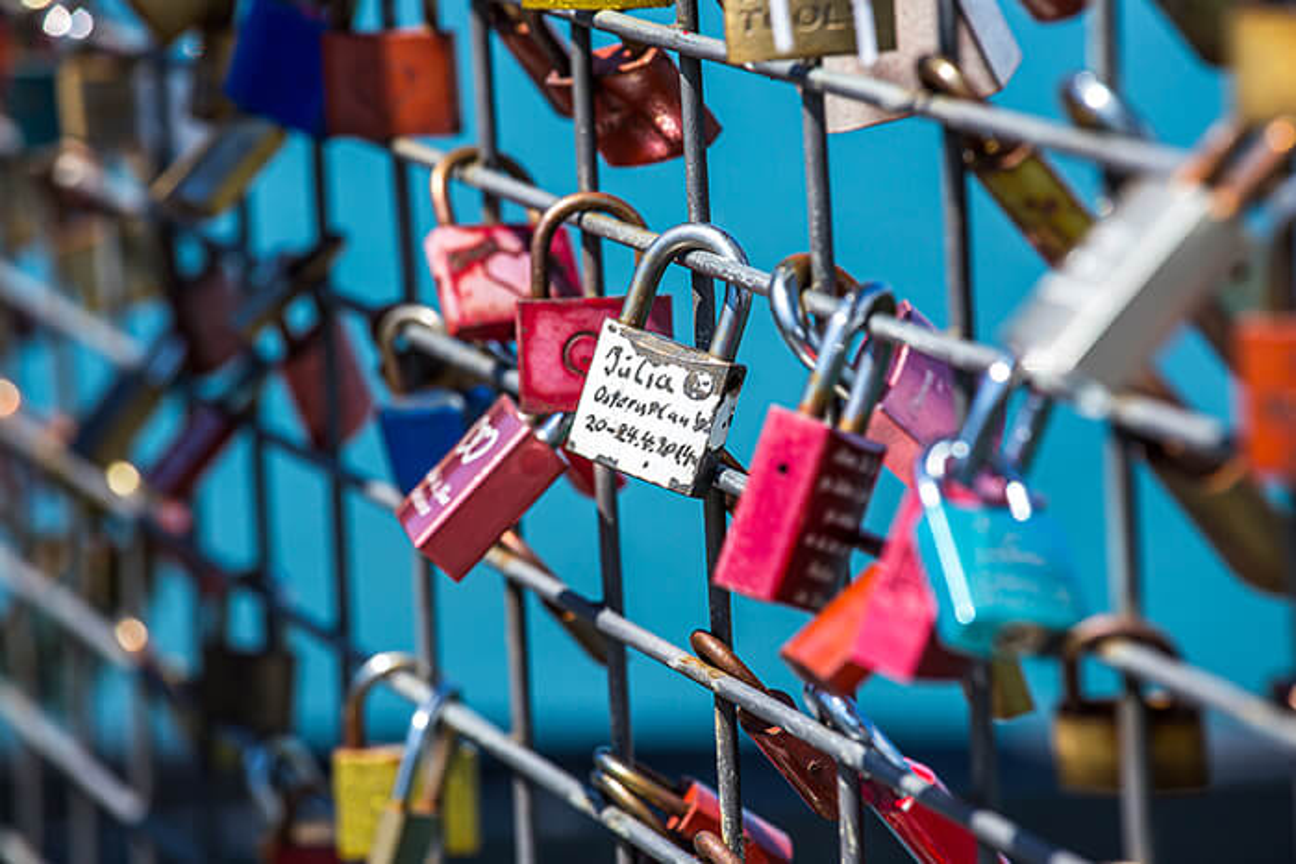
Question: Distance of the padlock located at (810,476) from the lens?
1) 11.9 inches
2) 5.7 inches
3) 2.7 inches
4) 24.8 inches
Answer: 4) 24.8 inches

Question: gripper aperture needed for the brass padlock located at (1104,724)?
1) 3.3 inches
2) 0.8 inches
3) 1.6 inches
Answer: 3) 1.6 inches

Question: Let me know the length of the padlock located at (810,476).
1) 3.0 inches
2) 1.5 inches
Answer: 1) 3.0 inches

Question: Give the depth of the blue padlock located at (989,548) relative to the camera.
1) 23.0 inches
2) 33.8 inches
3) 49.8 inches
Answer: 1) 23.0 inches

